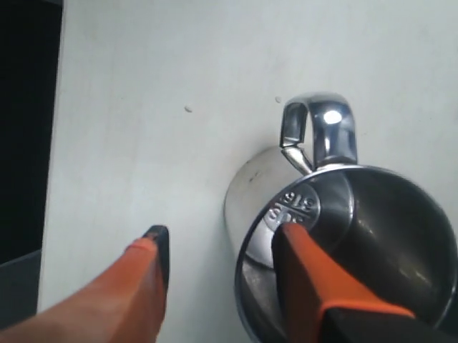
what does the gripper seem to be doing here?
it looks like it's about to grab the metal mug by its rim.
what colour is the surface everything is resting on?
whitish, pale grey
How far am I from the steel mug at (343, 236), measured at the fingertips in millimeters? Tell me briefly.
88 millimeters, roughly.
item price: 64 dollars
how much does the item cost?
64 dollars
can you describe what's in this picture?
a shiny metal mug with a handle is on a pale, whitish surface. two orange and black gripper fingers reach in from the bottom, with one of them over the mug's opening. there's a dark area along the left side.
